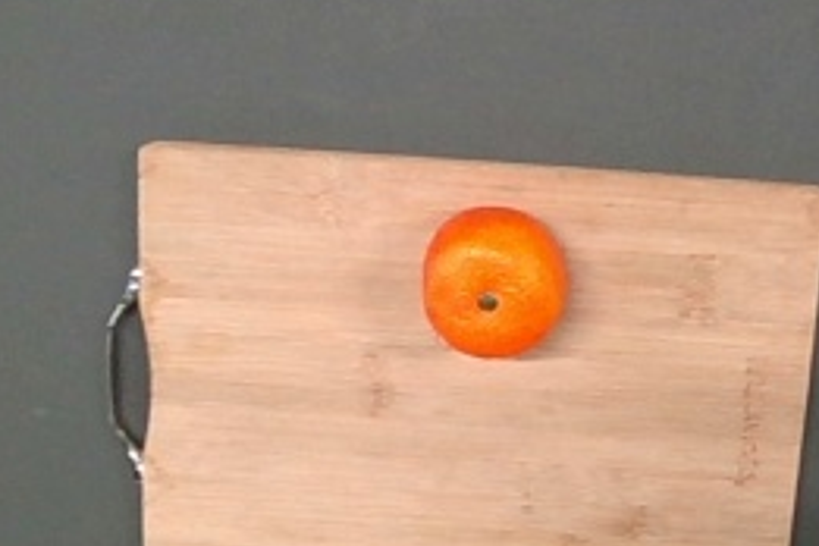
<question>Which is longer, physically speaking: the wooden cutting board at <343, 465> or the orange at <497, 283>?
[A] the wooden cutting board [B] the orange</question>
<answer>[A]</answer>
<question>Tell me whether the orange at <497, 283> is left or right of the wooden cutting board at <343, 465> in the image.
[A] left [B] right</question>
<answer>[B]</answer>
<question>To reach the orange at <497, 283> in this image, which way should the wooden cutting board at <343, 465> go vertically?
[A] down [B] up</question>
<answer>[B]</answer>
